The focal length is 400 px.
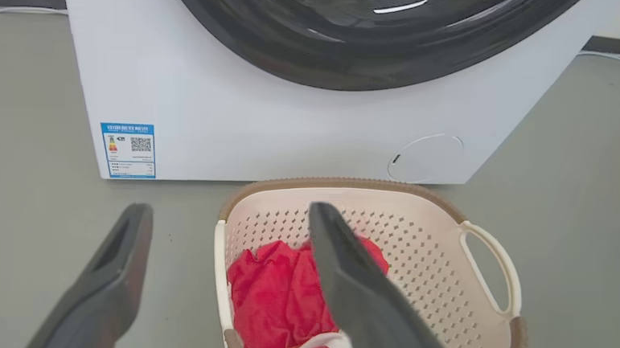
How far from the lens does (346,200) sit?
520 mm

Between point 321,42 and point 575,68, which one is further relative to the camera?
point 575,68

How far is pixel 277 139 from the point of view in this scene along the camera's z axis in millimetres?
549

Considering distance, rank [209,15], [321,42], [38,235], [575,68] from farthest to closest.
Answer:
[575,68] > [38,235] > [321,42] > [209,15]

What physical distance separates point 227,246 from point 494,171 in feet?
1.832

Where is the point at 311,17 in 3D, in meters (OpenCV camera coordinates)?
(0.002, -0.162, 0.405)

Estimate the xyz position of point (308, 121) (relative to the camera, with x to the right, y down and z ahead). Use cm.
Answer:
(-0.3, -7.1, 53.5)

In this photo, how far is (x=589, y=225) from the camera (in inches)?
30.55

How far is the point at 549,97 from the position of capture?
3.343 ft

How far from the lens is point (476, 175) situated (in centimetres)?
78.6

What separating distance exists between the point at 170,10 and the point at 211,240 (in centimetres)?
32.2

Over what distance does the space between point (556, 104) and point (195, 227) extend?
0.891 metres

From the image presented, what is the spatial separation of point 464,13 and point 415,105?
0.449 feet

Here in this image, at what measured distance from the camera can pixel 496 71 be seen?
1.755 ft

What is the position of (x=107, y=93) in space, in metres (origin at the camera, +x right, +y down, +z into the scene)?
(-0.239, -0.096, 0.430)

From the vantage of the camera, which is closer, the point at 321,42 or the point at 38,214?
the point at 321,42

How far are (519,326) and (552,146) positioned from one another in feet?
1.949

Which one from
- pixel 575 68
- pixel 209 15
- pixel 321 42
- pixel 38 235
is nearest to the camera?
pixel 209 15

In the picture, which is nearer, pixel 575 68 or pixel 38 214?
pixel 38 214

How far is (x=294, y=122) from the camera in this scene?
530 millimetres

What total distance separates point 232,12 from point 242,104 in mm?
138

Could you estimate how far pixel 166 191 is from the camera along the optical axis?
58.7cm

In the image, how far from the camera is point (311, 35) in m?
0.416
